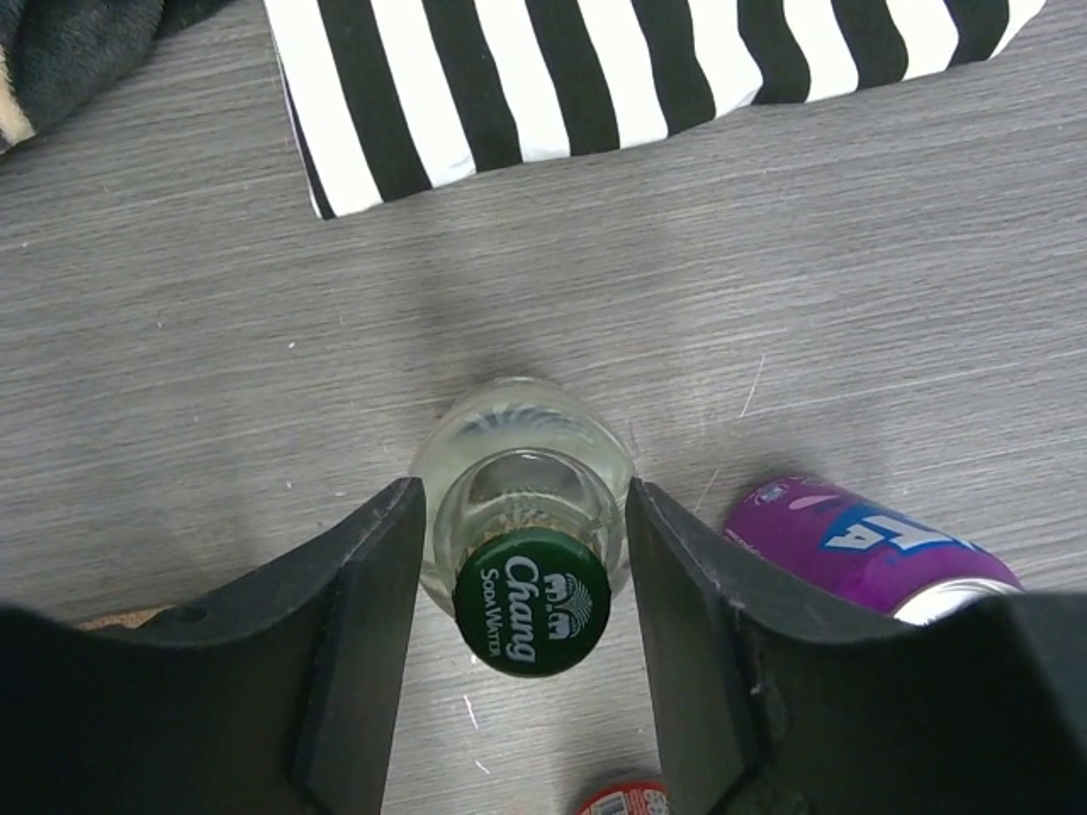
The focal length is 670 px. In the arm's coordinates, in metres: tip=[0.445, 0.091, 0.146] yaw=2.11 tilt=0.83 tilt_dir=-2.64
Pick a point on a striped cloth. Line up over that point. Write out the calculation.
Striped cloth: at (413, 94)
Where the gripper would land: (524, 494)
Offset right in the picture ≈ -0.040 m
Offset up in the picture ≈ 0.132 m
Picture right, in the arm's axes = (cos(yaw), sin(yaw)) = (cos(2.11), sin(2.11)) = (-0.513, 0.858)
Picture up, in the arm's axes = (-sin(yaw), cos(yaw)) = (-0.858, -0.513)
Move = offset right × picture right + offset up × picture up = -0.040 × (-0.513, 0.858) + 0.132 × (-0.858, -0.513) = (-0.093, -0.102) m
Goal = tip + move = (0.445, 0.091) + (-0.093, -0.102) = (0.352, -0.011) m
Length of the move = √((-0.093)² + (-0.102)²) = 0.138 m
Already lined up (within 0.02 m)? 0.138 ≥ 0.02, so no
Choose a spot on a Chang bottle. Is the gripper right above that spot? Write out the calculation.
Chang bottle: at (527, 474)
Where the gripper would land: (524, 494)
Offset right in the picture ≈ 0.001 m
Offset up in the picture ≈ 0.007 m
Picture right, in the arm's axes = (cos(yaw), sin(yaw)) = (cos(2.11), sin(2.11)) = (-0.513, 0.858)
Picture up, in the arm's axes = (-sin(yaw), cos(yaw)) = (-0.858, -0.513)
Move = offset right × picture right + offset up × picture up = 0.001 × (-0.513, 0.858) + 0.007 × (-0.858, -0.513) = (-0.007, -0.003) m
Goal = tip + move = (0.445, 0.091) + (-0.007, -0.003) = (0.438, 0.088) m
Length of the move = √((-0.007)² + (-0.003)²) = 0.008 m
Lined up (within 0.02 m)? 0.008 < 0.02, so yes
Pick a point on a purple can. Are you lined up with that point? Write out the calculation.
Purple can: at (846, 544)
Where the gripper would land: (524, 494)
Offset right in the picture ≈ 0.097 m
Offset up in the picture ≈ -0.023 m
Picture right, in the arm's axes = (cos(yaw), sin(yaw)) = (cos(2.11), sin(2.11)) = (-0.513, 0.858)
Picture up, in the arm's axes = (-sin(yaw), cos(yaw)) = (-0.858, -0.513)
Move = offset right × picture right + offset up × picture up = 0.097 × (-0.513, 0.858) + (-0.023) × (-0.858, -0.513) = (-0.030, 0.095) m
Goal = tip + move = (0.445, 0.091) + (-0.030, 0.095) = (0.415, 0.186) m
Length of the move = √((-0.030)² + 0.095²) = 0.100 m
Lined up (within 0.02 m)? 0.100 ≥ 0.02, so no
